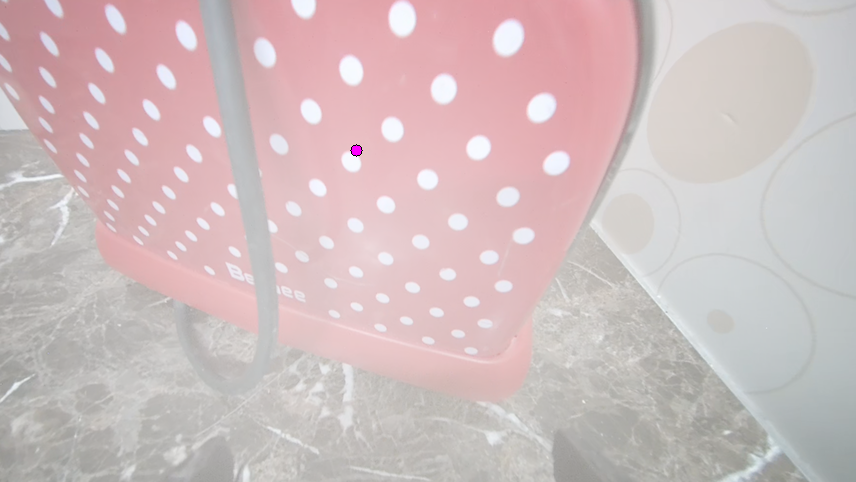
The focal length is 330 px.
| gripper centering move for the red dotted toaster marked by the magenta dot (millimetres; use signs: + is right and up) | -11, 72 |
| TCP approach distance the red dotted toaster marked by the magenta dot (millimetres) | 39 |
